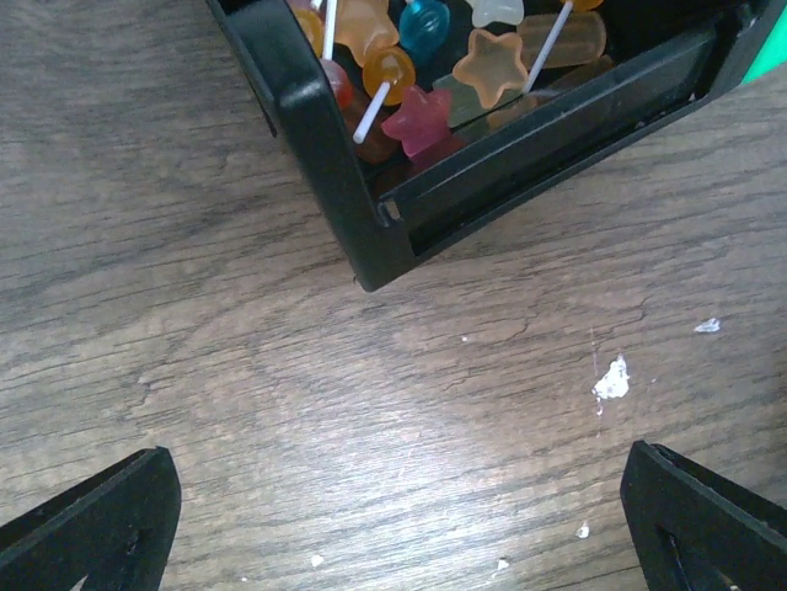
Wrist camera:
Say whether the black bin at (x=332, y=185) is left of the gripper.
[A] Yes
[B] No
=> A
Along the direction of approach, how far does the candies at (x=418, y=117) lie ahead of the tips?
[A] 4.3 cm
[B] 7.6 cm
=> B
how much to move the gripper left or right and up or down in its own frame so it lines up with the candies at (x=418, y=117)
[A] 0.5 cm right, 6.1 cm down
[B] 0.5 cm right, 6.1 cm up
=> B
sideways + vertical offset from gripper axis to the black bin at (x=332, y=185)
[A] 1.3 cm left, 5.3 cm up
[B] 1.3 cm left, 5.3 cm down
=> A
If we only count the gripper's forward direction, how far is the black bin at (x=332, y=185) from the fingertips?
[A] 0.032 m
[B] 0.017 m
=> B
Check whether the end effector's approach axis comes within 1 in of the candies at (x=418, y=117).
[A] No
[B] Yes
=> A
